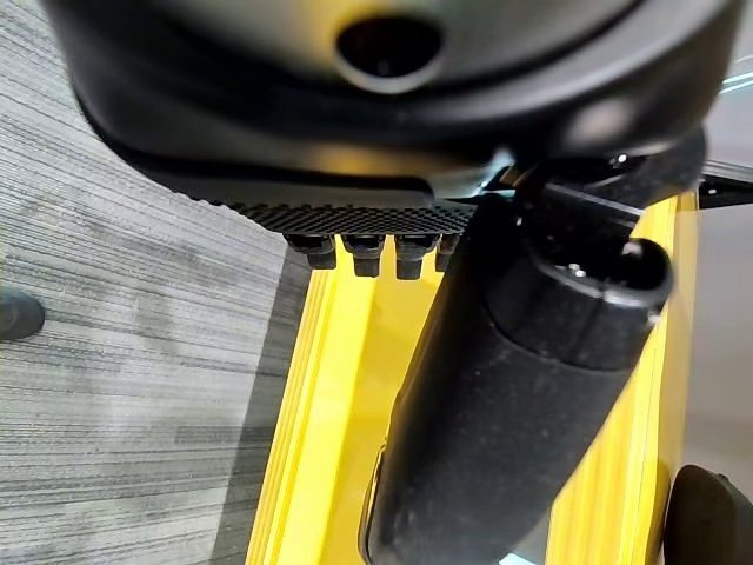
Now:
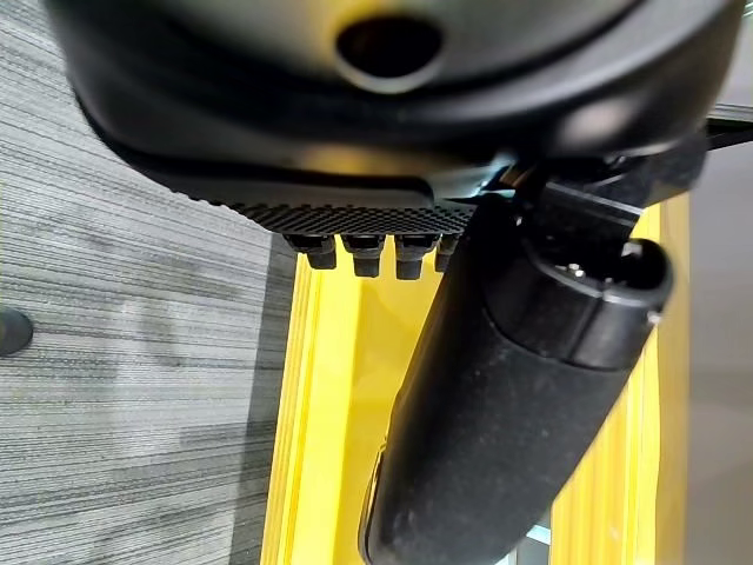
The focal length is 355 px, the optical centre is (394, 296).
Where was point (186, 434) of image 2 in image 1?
[181, 434]
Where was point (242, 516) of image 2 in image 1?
[227, 521]
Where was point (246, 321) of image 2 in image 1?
[253, 326]
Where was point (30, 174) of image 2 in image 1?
[59, 164]
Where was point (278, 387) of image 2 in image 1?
[279, 394]
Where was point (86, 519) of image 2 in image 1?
[73, 511]
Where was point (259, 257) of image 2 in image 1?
[272, 263]
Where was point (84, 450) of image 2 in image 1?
[79, 441]
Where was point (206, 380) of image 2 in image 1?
[207, 381]
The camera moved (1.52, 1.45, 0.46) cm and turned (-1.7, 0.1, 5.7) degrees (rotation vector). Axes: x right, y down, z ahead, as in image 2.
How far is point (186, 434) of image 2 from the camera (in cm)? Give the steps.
Match in image 1: (181, 434)
Lens distortion: small
With the camera's turn undone = (181, 434) rotated by (1.7, -0.1, -5.7) degrees = (197, 442)
Parallax in x = 197 - 186 = 11 px
Pixels from centre = 197 - 394 = -197 px
Depth = (focal length · move right - pixels from centre · move ahead) / parallax = (355 · 1.52 - (-197) · 0.46) / 11 = (539.6 - (-90.62)) / 11 = 630.22 / 11 = 57.3 cm
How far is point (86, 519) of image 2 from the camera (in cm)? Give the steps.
Match in image 1: (73, 511)
Lens distortion: small
With the camera's turn undone = (73, 511) rotated by (1.7, -0.1, -5.7) degrees = (100, 527)
Parallax in x = 100 - 86 = 14 px
Pixels from centre = 100 - 394 = -294 px
Depth = (focal length · move right - pixels from centre · move ahead) / parallax = (355 · 1.52 - (-294) · 0.46) / 14 = (539.6 - (-135.24)) / 14 = 674.84 / 14 = 48.2 cm
